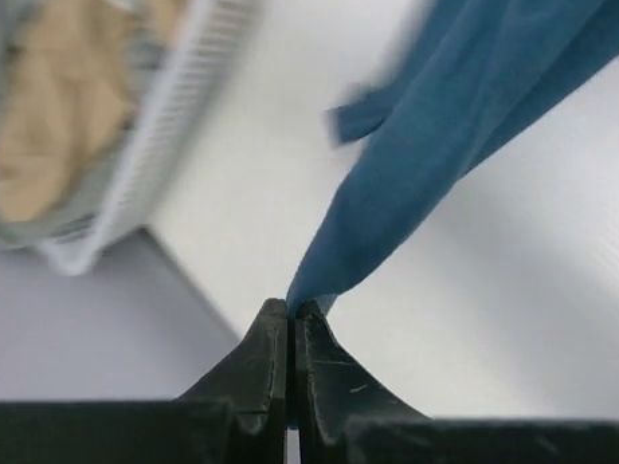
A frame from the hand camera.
**Point to the white slatted basket, then give the depth in m.**
x=184, y=83, 0.426 metres

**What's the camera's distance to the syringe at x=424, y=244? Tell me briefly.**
I can't find the syringe in this picture.

**Tell me if pixel x=293, y=81 is nearer to the camera than 0.36 metres. Return a boolean.**
False

